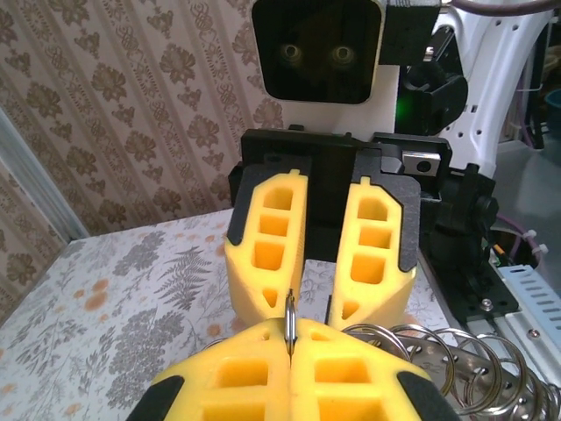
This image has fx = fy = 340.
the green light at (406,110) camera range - 0.237 m
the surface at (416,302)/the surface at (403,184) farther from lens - the surface at (416,302)
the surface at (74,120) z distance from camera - 0.681 m
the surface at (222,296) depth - 0.522 m
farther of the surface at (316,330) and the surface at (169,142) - the surface at (169,142)
